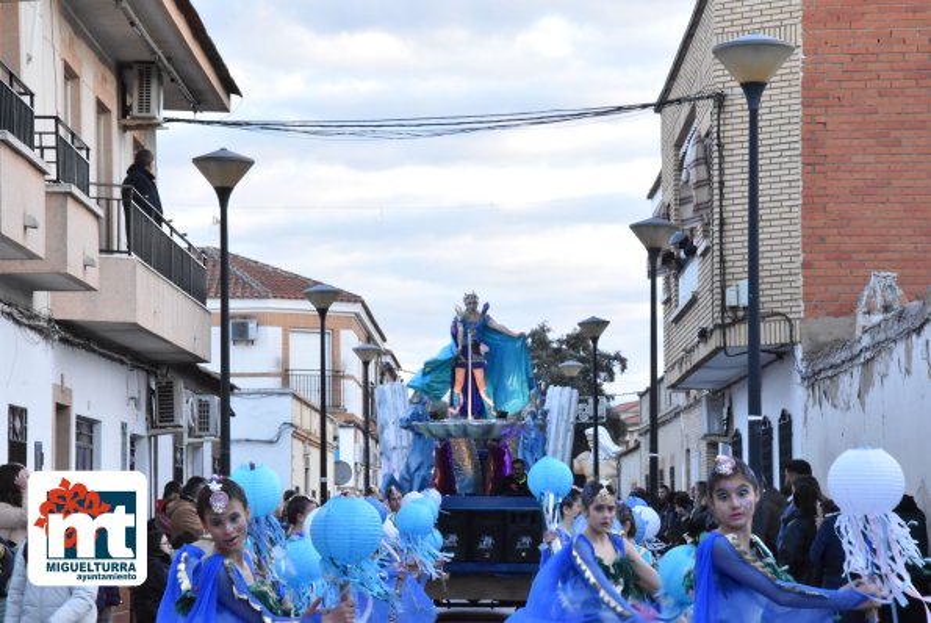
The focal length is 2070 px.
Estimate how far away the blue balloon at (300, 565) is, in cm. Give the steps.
Endpoints: (300, 536), (300, 587)
Real size ≈ 24.6 cm
Apparent size = 587 - 536 = 51 px
Depth = focal length * real size / apparent size = 2070 * 24.6 / 51 = 998.5 cm
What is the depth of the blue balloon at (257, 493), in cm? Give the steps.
Endpoints: (246, 463), (273, 514)
Real size ≈ 28.7 cm
Apparent size = sqrt((273 - 246)^2 + (514 - 463)^2) = 58 px
Depth = focal length * real size / apparent size = 2070 * 28.7 / 58 = 1024.3 cm
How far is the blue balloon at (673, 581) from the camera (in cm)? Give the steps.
Endpoints: (677, 545), (672, 618)
Real size ≈ 39.6 cm
Apparent size = sqrt((677 - 672)^2 + (618 - 545)^2) = 73 px
Depth = focal length * real size / apparent size = 2070 * 39.6 / 73 = 1122.9 cm
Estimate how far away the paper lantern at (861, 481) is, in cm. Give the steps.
Endpoints: (827, 481), (905, 481)
Real size ≈ 33.1 cm
Apparent size = 905 - 827 = 78 px
Depth = focal length * real size / apparent size = 2070 * 33.1 / 78 = 878.4 cm
